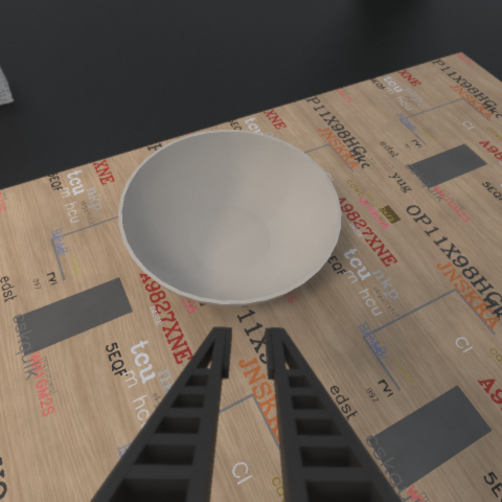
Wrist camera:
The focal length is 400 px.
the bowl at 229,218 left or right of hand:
Left
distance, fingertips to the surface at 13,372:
26.0 cm
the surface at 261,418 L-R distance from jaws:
Right: 1.0 cm
